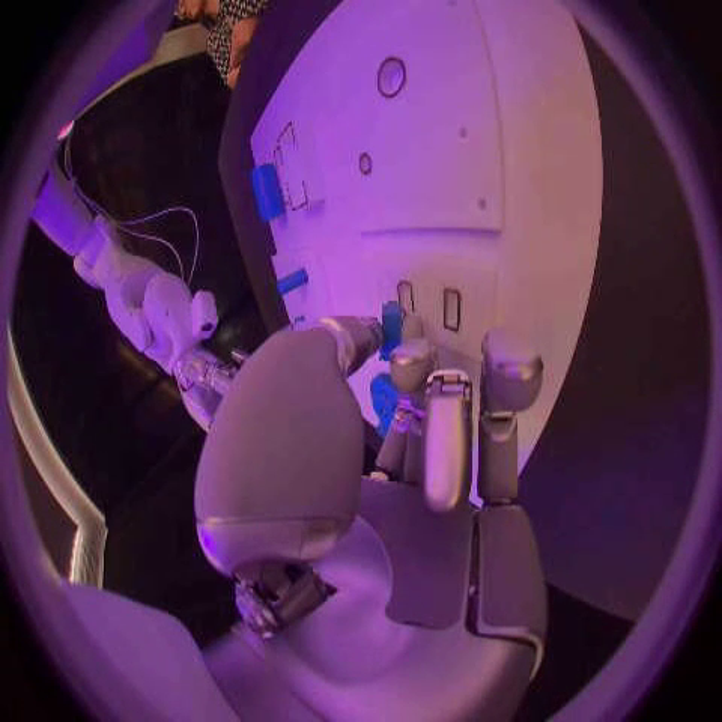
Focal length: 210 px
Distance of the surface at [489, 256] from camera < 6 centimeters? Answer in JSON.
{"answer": false}
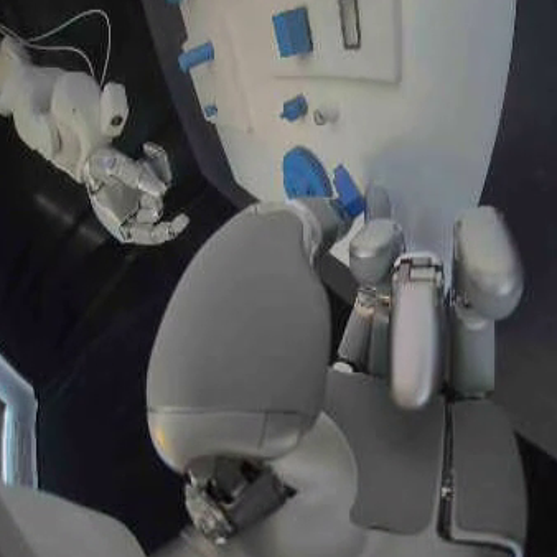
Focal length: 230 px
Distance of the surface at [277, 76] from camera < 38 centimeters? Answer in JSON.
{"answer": true}
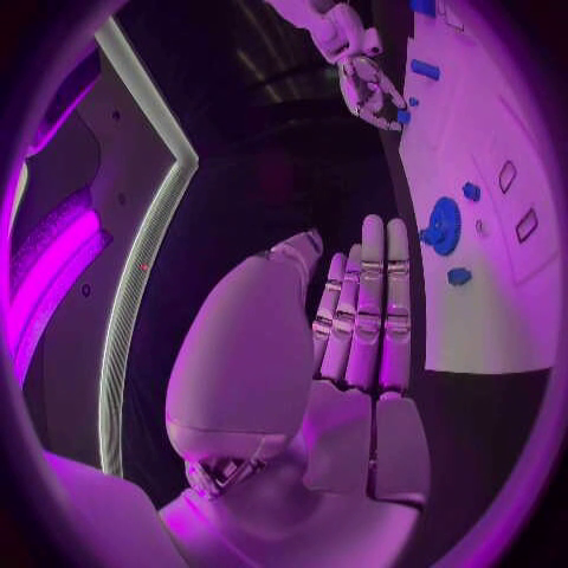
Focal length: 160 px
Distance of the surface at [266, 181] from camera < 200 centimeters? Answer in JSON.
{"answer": true}
